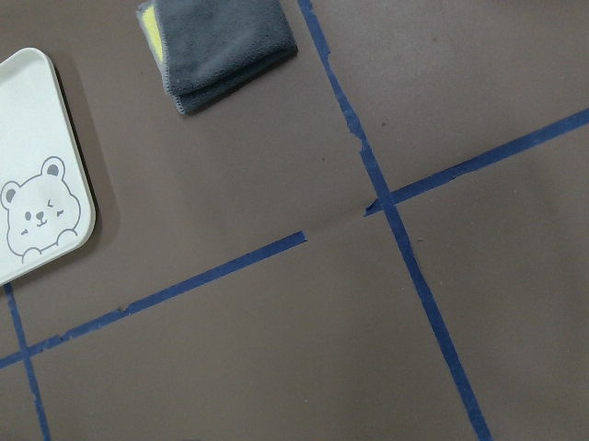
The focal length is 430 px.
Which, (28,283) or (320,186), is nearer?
(320,186)

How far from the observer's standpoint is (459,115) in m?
0.318

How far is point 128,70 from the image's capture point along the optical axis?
1.366 ft

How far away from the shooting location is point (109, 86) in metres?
0.422

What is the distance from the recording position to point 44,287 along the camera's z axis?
433 millimetres

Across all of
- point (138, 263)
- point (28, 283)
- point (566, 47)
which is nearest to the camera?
point (566, 47)

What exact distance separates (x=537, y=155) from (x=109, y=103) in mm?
382

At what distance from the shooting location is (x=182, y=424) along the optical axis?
14.77 inches

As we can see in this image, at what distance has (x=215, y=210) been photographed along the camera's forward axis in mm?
377

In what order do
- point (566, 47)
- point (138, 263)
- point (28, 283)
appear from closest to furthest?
point (566, 47) < point (138, 263) < point (28, 283)

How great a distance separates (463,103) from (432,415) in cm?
23.2

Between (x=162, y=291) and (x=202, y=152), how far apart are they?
13.2 cm

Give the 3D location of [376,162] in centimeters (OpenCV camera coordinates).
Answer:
(6.4, -4.5, 33.5)

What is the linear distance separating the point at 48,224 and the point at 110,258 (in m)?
0.085

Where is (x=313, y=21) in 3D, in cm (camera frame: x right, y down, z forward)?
(1.5, -16.7, 35.9)

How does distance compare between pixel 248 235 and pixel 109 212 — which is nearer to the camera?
pixel 248 235

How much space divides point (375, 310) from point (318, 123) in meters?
0.158

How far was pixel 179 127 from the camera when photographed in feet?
1.293

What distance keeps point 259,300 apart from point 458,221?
0.172 metres

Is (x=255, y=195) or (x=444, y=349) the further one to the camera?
(x=255, y=195)

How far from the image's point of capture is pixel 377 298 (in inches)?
12.95

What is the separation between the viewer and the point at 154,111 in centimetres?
40.4

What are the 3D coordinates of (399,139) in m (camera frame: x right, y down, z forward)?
(0.081, -0.062, 0.330)
